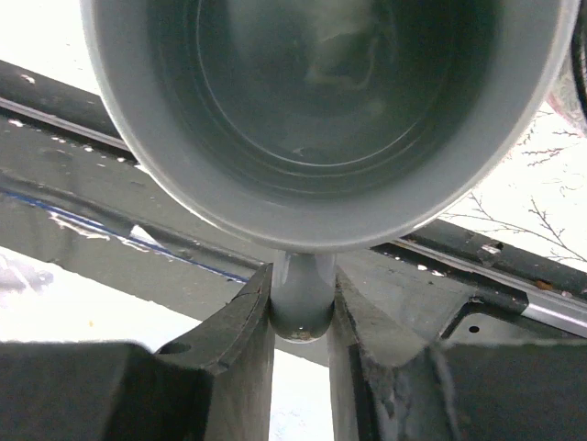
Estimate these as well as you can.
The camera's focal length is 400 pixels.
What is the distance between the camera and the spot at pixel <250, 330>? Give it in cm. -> It's roughly 8.5 cm from the lens.
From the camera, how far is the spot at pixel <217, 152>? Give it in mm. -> I'd estimate 106 mm.
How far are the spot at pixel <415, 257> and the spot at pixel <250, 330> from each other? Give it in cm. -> Roughly 17.5 cm.
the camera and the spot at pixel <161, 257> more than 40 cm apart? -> No.
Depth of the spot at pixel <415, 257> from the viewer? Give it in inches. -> Around 9.4 in.
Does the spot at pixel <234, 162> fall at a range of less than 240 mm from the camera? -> Yes.
